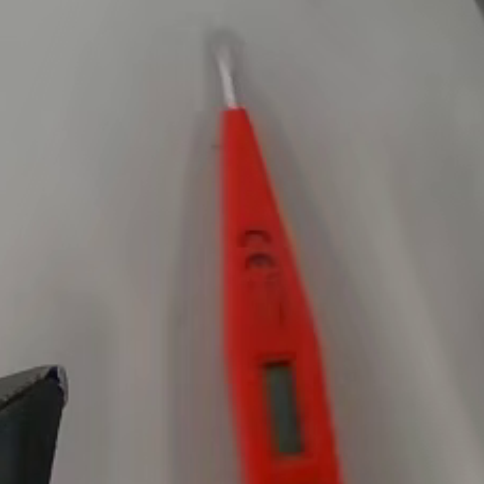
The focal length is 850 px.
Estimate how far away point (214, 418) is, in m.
0.154
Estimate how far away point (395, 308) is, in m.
0.160
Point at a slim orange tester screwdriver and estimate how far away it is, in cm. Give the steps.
Location: (276, 410)
Edge pixels: (229, 367), (320, 353)
Size in pixels = √((320 − 229)² + (367 − 353)²) = 92 px
True size ≈ 1.6 cm
Depth = focal length × true size / size in pixels = 850 × 1.6 / 92 = 14.8 cm
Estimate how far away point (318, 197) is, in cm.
16.2
